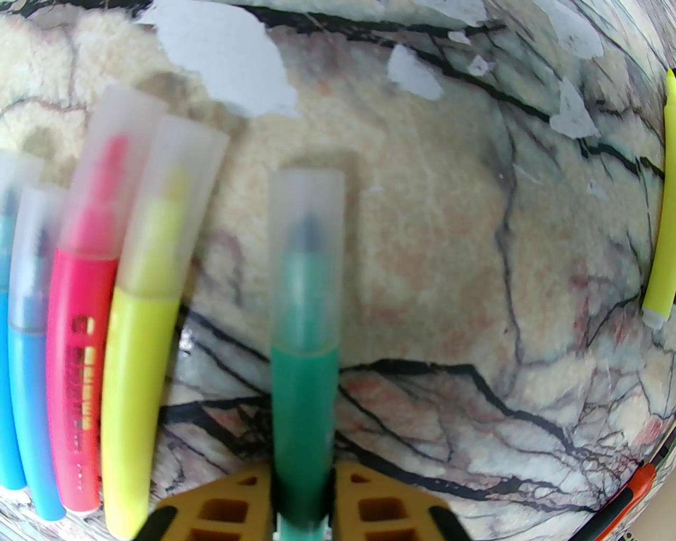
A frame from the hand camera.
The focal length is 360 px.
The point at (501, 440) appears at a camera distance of 9.6 centimeters.
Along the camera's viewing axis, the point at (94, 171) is 6.5 centimeters out.
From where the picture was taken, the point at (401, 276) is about 8.1 centimeters away.
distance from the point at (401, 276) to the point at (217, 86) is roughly 6.0 centimeters
